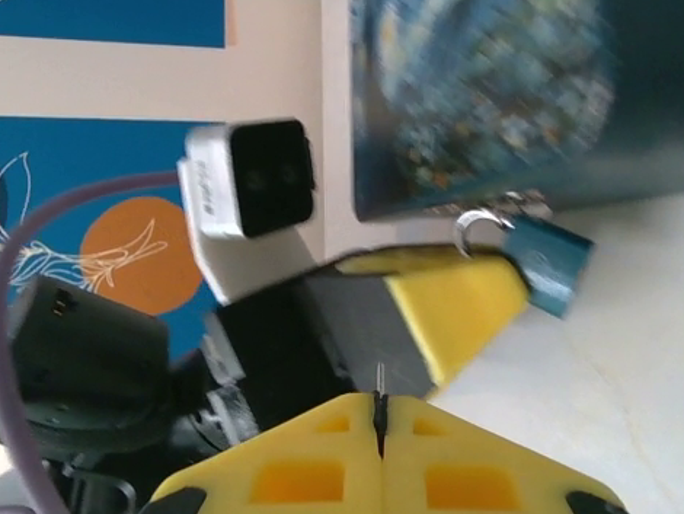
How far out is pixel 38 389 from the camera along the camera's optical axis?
0.724ft

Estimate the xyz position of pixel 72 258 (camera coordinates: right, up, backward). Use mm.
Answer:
(-357, -1, -779)

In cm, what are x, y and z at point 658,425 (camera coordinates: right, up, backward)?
(9.8, -5.2, -17.4)

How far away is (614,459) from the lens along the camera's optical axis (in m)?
0.20

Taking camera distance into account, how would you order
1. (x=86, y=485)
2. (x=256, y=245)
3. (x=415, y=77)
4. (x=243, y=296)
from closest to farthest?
(x=415, y=77) → (x=243, y=296) → (x=256, y=245) → (x=86, y=485)

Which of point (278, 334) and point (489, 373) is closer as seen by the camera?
point (278, 334)

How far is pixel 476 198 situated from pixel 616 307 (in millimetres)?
93

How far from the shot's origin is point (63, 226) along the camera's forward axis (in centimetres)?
77.7

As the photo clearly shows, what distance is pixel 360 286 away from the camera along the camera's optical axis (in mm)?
177

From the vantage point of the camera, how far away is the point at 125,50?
790 millimetres

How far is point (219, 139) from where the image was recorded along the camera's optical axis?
0.649 feet

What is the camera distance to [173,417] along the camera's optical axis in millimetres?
259

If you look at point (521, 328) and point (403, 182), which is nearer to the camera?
point (403, 182)

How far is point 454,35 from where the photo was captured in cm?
13.2

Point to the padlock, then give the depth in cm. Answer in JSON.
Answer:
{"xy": [552, 268], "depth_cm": 16.2}

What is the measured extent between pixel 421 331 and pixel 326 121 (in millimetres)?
593

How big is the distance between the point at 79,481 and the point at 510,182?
25.9 cm

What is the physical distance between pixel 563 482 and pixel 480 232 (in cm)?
12.7
